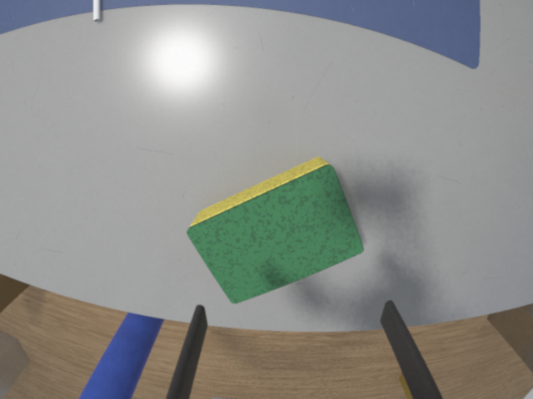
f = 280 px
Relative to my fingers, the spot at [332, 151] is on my right.
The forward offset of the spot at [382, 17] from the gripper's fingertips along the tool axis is 11.4 centimetres.
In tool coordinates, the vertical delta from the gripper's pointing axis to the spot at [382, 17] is 15.1 centimetres up.
